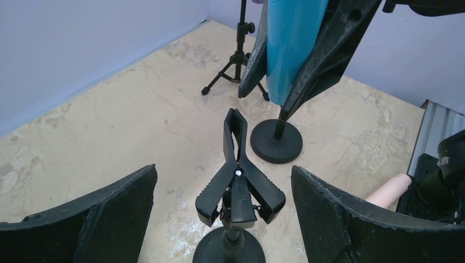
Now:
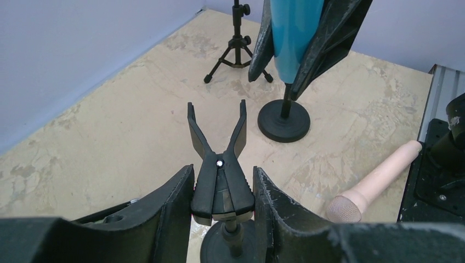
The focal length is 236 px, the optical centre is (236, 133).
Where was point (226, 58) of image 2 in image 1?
[226, 72]
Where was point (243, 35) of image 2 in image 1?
[245, 52]
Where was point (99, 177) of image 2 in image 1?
[82, 182]
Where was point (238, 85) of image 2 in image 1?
[236, 100]
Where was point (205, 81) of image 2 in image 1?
[203, 93]
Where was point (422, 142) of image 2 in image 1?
[411, 176]
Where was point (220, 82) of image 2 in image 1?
[217, 95]
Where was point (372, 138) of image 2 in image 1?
[363, 167]
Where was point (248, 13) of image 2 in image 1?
[252, 31]
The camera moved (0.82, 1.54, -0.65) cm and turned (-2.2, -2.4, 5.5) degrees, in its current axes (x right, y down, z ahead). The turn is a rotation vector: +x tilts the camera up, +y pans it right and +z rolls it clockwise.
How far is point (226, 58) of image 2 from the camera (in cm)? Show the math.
Same point in image 1: (226, 72)
Lens distortion: small
Without the rotation = (226, 72) rotated by (2.2, 2.4, -5.5) degrees = (230, 63)
Disparity in y = 63 - 58 = 5 px, too small to triangulate
Depth ~ 65.1 cm
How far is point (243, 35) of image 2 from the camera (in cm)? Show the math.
Same point in image 1: (245, 52)
Lens distortion: small
Without the rotation = (245, 52) rotated by (2.2, 2.4, -5.5) degrees = (247, 41)
Disparity in y = 41 - 35 = 6 px, too small to triangulate
Depth ~ 71.5 cm
